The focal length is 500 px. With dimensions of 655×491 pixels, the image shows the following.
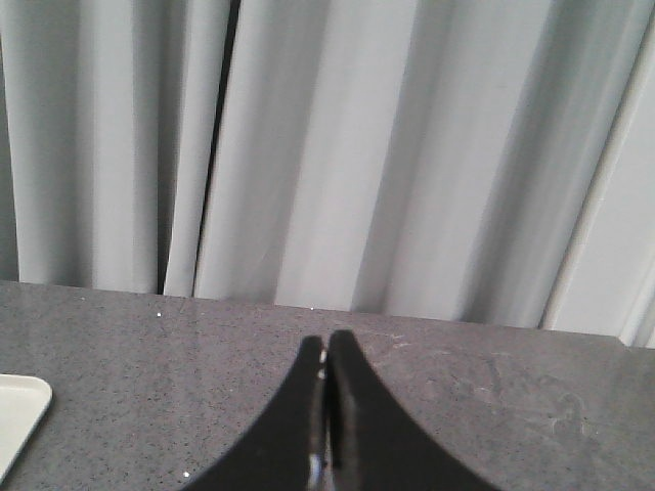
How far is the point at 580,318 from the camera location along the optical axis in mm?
775

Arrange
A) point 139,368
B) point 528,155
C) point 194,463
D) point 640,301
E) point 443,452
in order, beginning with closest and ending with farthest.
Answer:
point 443,452 → point 194,463 → point 139,368 → point 528,155 → point 640,301

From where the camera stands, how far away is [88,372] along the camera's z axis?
0.563 m

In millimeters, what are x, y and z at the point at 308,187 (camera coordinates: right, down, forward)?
(-23, -66, 720)

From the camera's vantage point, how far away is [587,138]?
67.3cm

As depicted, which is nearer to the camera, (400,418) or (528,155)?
(400,418)

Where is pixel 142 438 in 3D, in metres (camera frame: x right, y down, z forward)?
(-0.177, 0.199, 0.495)

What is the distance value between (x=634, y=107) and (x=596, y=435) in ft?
1.328

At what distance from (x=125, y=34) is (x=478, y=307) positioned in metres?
0.621

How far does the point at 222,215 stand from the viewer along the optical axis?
26.79 inches

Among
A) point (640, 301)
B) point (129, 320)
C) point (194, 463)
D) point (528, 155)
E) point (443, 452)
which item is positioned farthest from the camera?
point (640, 301)

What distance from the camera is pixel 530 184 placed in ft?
2.391

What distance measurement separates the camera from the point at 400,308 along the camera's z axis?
31.60 inches

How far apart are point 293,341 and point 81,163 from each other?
371mm

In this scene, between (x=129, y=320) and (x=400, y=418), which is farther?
(x=129, y=320)

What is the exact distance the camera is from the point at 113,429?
1.639 ft

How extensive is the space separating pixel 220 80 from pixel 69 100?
199 millimetres

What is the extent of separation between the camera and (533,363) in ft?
2.300

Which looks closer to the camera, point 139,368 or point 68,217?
point 139,368

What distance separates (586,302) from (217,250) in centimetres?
55.2

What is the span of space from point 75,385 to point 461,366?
46.7cm

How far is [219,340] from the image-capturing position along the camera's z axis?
65.0 cm

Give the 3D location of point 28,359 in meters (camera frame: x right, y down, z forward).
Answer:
(-0.331, 0.141, 0.569)
